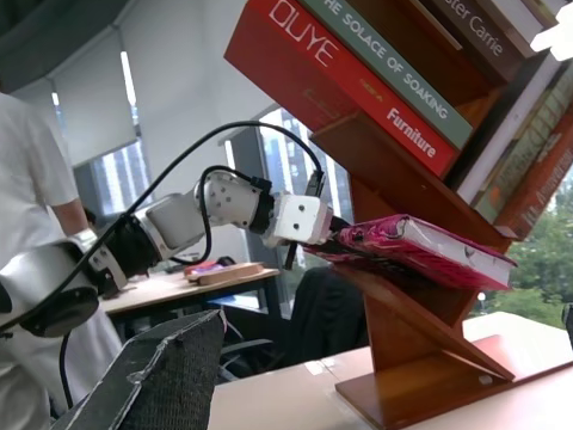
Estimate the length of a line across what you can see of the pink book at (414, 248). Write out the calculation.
Real size ~ 18.0 cm
Edge pixels: (338, 232), (511, 269)
Apparent size = sqrt((511 - 338)**2 + (269 - 232)**2) = 177 px
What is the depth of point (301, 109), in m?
0.503
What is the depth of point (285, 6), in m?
0.404
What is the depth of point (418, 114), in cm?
45.2
